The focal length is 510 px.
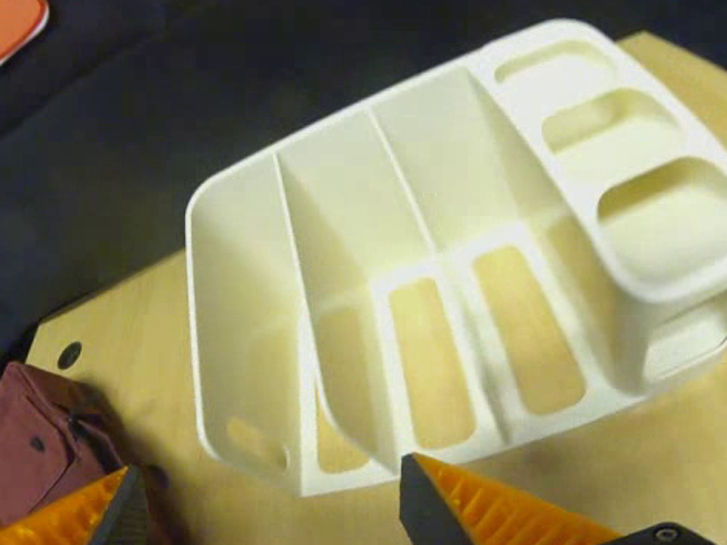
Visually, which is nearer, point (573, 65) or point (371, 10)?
point (573, 65)

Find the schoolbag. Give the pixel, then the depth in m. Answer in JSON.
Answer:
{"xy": [22, 446], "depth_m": 0.390}

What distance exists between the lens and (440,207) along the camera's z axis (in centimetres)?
41.6

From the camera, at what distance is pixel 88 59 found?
1.224 ft

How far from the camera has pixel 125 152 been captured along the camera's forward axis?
48.7 centimetres

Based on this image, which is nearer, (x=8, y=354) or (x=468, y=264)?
(x=468, y=264)

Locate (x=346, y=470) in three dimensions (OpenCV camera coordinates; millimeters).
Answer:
(-6, 165, 338)

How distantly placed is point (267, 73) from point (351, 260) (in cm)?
22.6

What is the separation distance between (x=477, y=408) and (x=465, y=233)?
7.11 inches

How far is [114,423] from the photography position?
47.6cm

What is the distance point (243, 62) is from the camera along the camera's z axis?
1.407ft

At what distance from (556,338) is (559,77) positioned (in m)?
0.202

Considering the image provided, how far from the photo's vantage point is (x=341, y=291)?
1.458 feet

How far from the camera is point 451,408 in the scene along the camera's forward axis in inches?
13.28

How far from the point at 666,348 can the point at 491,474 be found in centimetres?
14.3

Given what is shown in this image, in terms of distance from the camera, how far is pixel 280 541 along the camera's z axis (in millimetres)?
314

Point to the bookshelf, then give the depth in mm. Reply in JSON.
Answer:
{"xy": [462, 253], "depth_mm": 434}

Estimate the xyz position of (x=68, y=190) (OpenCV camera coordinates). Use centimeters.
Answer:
(-35.2, -11.5, 51.0)

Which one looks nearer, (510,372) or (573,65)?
(573,65)
